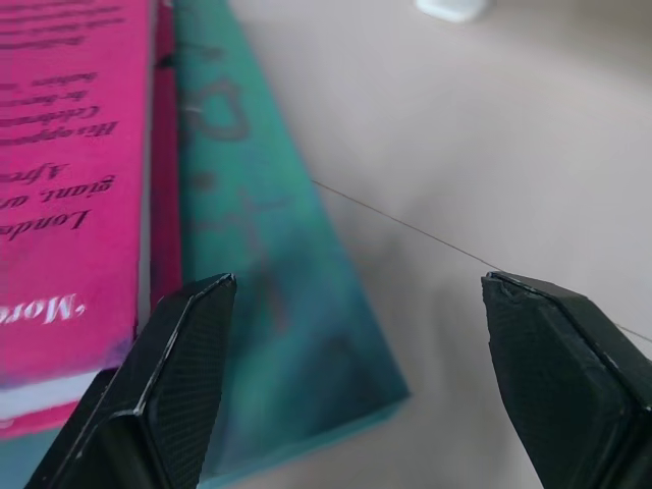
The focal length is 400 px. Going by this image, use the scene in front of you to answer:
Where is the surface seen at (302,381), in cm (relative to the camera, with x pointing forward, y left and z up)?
(10.5, 0.5, -3.6)

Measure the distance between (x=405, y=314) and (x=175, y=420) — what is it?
0.275 feet

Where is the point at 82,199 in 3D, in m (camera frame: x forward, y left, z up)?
(0.091, 0.055, 0.011)

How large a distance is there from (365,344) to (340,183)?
73mm

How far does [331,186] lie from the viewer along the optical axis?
16.1 cm

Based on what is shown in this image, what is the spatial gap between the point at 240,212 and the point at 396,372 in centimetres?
6.9

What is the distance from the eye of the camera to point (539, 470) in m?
0.07

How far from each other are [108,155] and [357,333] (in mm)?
80

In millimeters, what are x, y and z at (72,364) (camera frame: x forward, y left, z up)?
(70, 44, -21)

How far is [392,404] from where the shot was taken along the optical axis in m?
0.10

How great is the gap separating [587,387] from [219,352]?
0.220 feet

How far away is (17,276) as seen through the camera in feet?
0.27

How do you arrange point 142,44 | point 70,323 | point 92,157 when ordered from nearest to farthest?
point 70,323 < point 92,157 < point 142,44

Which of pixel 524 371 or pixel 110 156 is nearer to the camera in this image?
pixel 524 371

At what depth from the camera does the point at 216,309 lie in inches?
3.41

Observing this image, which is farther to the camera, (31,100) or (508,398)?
(31,100)

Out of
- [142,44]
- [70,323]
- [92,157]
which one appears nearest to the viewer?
[70,323]

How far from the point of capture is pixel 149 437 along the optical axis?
0.06 m

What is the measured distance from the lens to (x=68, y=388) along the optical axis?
73 millimetres

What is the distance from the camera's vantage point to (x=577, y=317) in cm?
6.8

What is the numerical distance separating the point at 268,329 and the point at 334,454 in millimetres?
37

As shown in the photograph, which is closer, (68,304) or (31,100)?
(68,304)

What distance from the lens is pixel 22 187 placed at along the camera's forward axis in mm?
95
